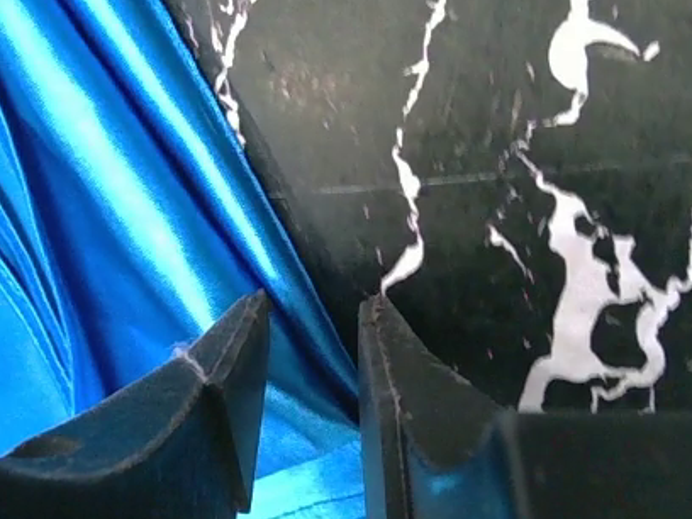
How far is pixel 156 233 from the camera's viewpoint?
0.17 meters

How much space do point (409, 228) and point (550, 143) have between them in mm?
33

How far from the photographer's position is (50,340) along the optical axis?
0.21m

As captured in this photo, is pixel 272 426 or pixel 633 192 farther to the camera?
pixel 272 426

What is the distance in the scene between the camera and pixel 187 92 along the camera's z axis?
6.20 inches

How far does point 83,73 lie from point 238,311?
0.242 feet

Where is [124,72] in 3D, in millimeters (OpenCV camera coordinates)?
(-49, -42, 162)

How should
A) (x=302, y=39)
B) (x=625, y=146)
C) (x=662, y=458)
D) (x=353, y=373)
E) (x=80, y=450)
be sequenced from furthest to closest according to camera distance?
(x=353, y=373)
(x=302, y=39)
(x=625, y=146)
(x=80, y=450)
(x=662, y=458)

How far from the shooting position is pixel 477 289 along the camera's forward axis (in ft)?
0.45

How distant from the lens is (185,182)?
0.17 meters

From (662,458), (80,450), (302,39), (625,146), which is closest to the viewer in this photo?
(662,458)

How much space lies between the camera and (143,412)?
86mm

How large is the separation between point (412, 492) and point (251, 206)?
3.82 inches

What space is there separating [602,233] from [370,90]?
0.05 metres

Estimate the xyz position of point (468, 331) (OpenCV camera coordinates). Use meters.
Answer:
(0.024, 0.014, 0.142)

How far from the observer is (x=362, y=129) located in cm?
14.0

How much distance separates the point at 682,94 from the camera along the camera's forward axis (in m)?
0.11

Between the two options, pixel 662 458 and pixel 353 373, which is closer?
pixel 662 458

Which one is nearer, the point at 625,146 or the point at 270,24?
the point at 625,146

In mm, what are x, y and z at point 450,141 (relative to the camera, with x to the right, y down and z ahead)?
(19, -21, 131)

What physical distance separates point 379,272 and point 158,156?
5.8cm

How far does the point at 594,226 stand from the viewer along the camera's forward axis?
121mm
